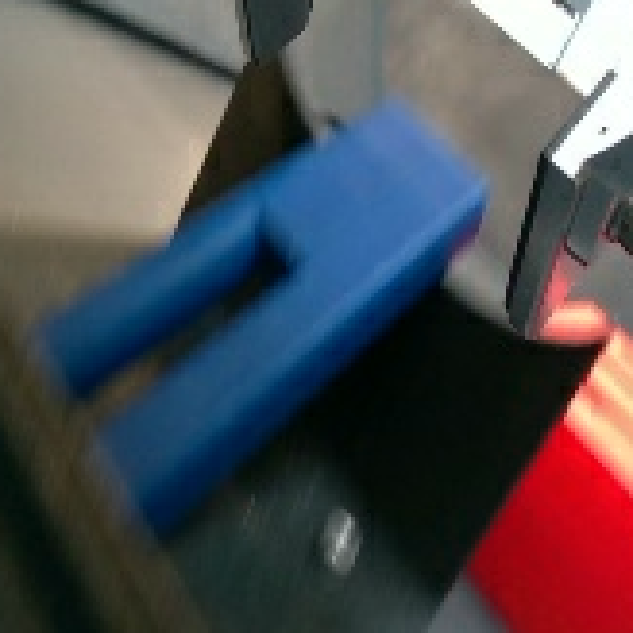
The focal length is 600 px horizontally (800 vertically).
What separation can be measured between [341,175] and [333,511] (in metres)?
0.063

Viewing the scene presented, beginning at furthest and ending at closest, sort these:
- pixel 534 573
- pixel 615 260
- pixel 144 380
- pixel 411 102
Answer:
pixel 411 102 → pixel 615 260 → pixel 534 573 → pixel 144 380

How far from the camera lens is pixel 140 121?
27.4cm

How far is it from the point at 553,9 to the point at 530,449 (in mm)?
2666

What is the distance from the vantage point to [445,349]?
151 millimetres

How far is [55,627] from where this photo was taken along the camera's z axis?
10.5 cm

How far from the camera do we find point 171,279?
12.6 cm

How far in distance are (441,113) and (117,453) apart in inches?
21.48

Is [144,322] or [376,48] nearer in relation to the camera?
[144,322]

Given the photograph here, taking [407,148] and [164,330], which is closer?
[164,330]

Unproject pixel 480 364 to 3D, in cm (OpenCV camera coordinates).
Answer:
(4.0, 0.9, 14.6)

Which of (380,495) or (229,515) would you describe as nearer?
(229,515)

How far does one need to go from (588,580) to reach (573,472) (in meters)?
0.023

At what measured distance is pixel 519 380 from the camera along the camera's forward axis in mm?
141

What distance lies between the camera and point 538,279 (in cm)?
12.0

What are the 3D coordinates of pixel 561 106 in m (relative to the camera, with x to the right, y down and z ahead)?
(0.233, -0.150, 0.548)

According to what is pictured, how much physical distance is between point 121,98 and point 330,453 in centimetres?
17.9

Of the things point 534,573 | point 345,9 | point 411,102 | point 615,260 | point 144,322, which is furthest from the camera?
point 411,102

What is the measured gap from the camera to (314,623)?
12.8cm

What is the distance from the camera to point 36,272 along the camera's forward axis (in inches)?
5.90

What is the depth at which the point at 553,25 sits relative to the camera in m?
2.417

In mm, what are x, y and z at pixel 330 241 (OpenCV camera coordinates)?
(3, -13, 133)
